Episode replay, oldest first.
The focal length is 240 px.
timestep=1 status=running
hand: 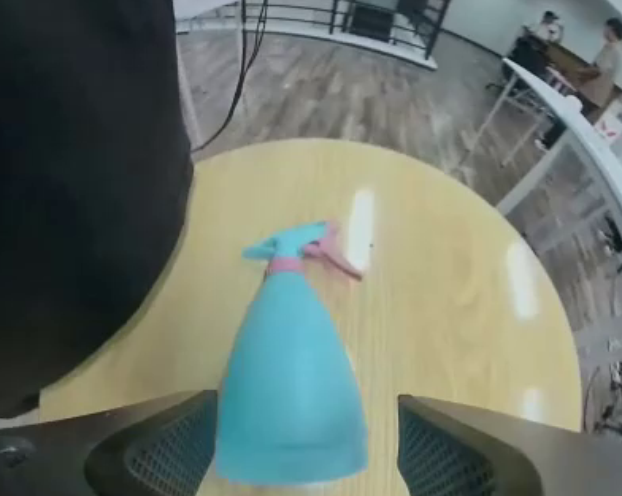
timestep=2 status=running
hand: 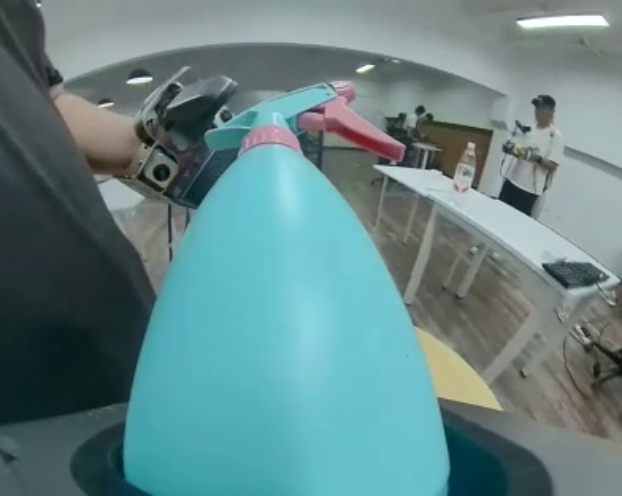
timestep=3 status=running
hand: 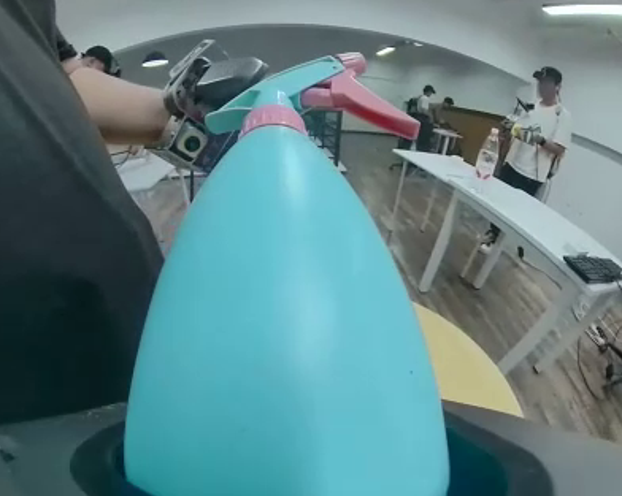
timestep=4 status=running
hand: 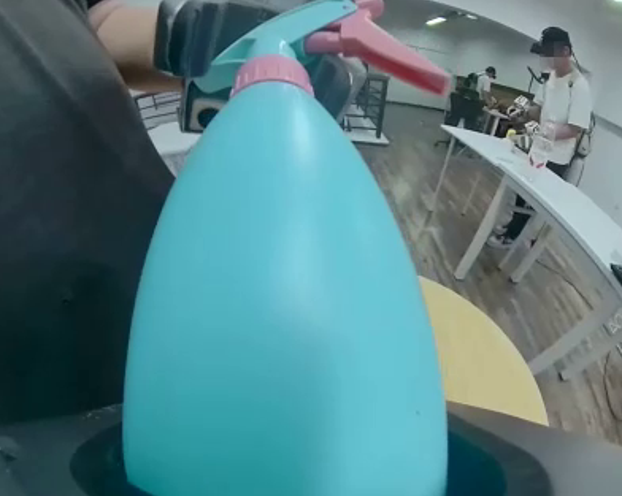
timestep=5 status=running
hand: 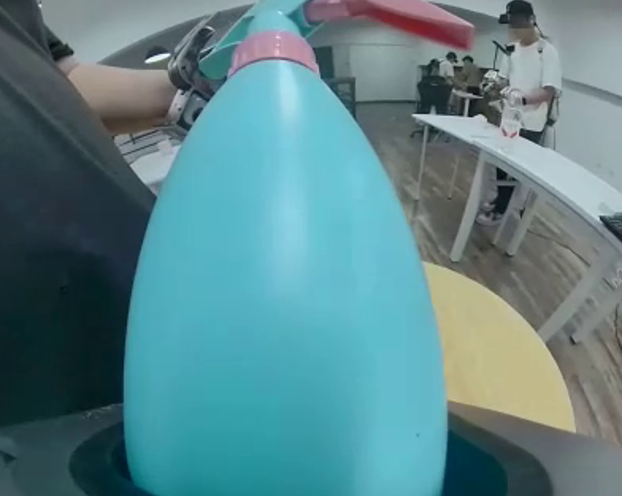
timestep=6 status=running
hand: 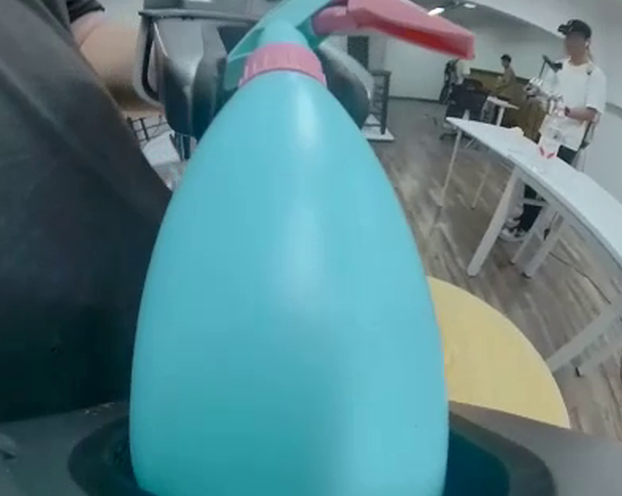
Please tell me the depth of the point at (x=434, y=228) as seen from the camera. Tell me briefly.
Depth: 2045 millimetres.

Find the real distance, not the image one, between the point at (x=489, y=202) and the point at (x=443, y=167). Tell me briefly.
Approximately 972 millimetres.

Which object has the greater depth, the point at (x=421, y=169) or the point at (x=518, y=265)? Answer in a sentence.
The point at (x=421, y=169) is the more distant one.

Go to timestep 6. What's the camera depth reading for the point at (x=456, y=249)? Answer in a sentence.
The camera is 1818 millimetres from the point at (x=456, y=249).

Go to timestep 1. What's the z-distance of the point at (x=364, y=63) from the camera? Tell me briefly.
2739 millimetres from the camera.

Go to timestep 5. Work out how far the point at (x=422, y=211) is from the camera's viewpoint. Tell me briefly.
Maybe 2265 millimetres.

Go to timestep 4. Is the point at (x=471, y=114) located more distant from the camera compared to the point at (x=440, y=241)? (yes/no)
yes

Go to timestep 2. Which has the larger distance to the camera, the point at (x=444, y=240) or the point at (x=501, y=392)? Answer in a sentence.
The point at (x=444, y=240) lies farther out.

